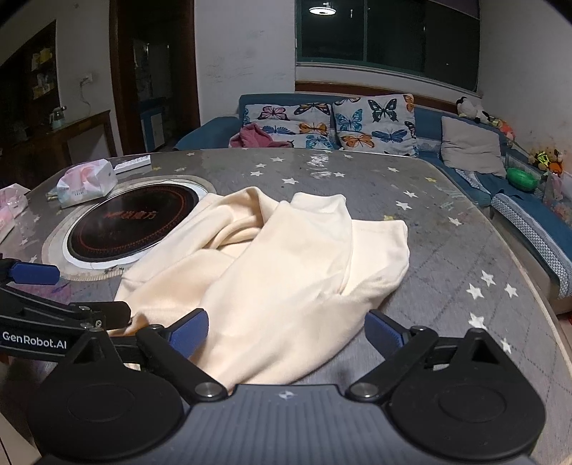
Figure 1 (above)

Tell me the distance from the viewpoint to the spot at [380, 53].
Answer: Around 2.04 m.
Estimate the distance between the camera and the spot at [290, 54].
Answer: Around 1.62 m.
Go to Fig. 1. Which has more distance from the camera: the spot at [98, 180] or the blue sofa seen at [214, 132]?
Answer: The blue sofa seen at [214, 132].
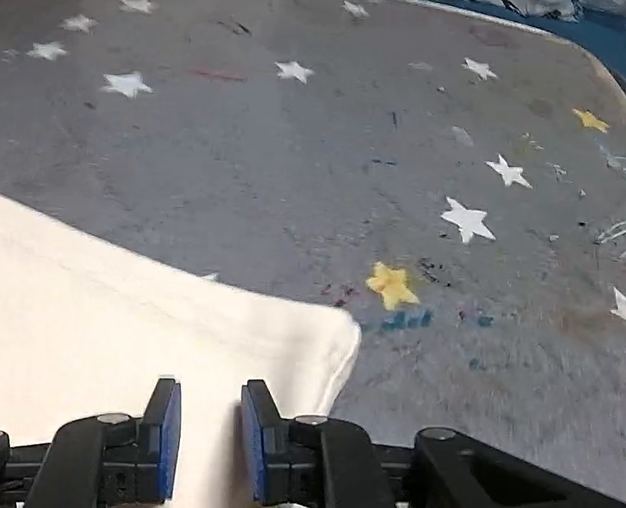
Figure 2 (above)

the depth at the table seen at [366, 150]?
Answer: Around 0.28 m.
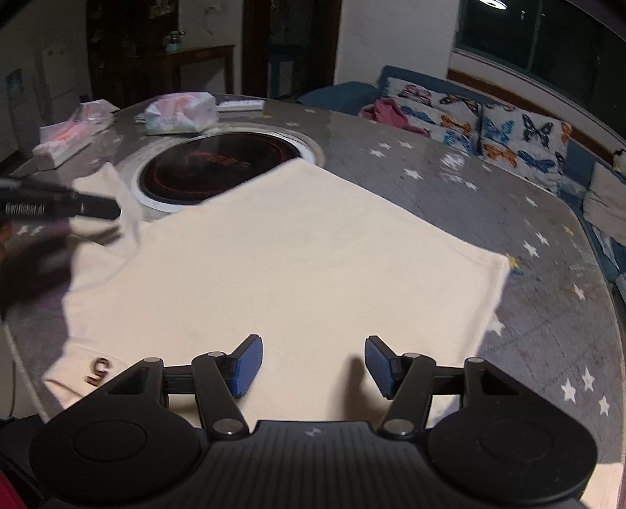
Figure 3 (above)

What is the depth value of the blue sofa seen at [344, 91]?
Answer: Around 1.29 m.
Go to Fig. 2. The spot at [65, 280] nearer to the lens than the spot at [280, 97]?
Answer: Yep.
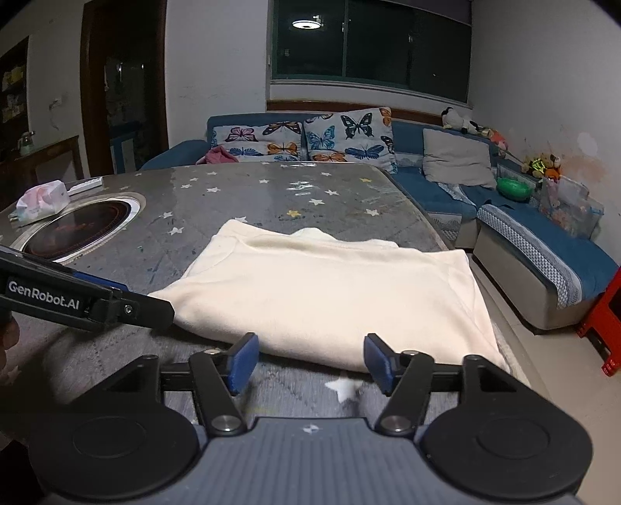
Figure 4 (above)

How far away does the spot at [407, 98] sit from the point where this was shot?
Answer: Around 2.31 m.
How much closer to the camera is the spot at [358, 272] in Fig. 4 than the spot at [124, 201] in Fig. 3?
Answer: 0.04 m.
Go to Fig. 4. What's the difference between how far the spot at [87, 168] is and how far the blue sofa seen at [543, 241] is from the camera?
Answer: Around 0.86 m.
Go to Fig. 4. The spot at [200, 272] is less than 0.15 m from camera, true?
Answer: Nope.
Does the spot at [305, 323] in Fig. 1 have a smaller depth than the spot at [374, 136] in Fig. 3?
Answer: Yep.
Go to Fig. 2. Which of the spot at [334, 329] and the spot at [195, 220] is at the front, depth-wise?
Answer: The spot at [334, 329].
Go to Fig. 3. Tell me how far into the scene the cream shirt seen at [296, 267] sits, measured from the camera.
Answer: Around 0.23 m.
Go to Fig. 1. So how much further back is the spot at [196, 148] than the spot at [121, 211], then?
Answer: Around 0.82 m.
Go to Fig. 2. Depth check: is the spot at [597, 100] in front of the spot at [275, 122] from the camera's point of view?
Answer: Nope.
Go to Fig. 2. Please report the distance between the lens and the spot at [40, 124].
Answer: Around 0.27 m.
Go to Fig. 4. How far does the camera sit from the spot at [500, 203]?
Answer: Around 1.50 m.
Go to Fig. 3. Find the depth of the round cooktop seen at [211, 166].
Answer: Around 0.36 m.
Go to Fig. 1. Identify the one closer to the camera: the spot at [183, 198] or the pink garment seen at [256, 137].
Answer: The spot at [183, 198].
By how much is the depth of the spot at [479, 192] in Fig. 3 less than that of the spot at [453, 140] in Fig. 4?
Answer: 1.48 m.
